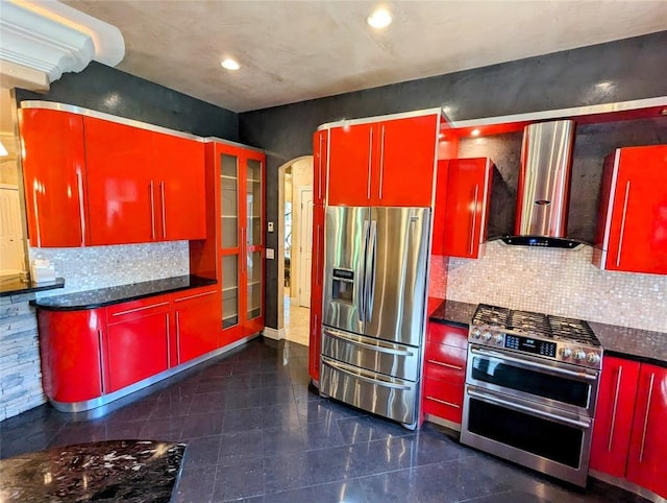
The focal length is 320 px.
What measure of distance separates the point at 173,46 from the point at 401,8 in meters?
1.79

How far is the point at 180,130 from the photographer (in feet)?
12.2

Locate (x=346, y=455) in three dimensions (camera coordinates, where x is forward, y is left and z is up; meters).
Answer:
(2.35, -0.09, -1.47)

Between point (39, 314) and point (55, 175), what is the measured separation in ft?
3.80

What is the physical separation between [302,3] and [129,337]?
9.73 ft

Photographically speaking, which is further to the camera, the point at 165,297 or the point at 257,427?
the point at 165,297

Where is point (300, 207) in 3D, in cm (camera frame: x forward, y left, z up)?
(573, 58, 78)

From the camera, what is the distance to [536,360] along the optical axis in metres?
2.18

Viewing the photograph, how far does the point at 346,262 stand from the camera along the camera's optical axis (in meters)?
2.77

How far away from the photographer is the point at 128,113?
10.5 feet

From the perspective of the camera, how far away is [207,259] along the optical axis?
3779mm

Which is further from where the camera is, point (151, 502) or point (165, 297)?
point (165, 297)

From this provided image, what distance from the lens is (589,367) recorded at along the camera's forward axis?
2035 millimetres

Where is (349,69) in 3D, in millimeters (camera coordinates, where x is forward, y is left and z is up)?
(2943, -147, 1650)

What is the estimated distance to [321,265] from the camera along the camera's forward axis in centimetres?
298

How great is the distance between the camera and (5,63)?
201cm

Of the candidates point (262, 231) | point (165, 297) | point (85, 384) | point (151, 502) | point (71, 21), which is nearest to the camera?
point (151, 502)

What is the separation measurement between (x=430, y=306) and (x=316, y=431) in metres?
1.36

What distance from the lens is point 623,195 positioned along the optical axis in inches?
83.3

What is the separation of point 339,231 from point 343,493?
6.04ft

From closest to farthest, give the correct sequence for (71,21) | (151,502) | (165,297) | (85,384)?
(151,502), (71,21), (85,384), (165,297)

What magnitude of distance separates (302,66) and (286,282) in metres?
4.33

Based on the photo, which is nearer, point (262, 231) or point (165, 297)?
point (165, 297)
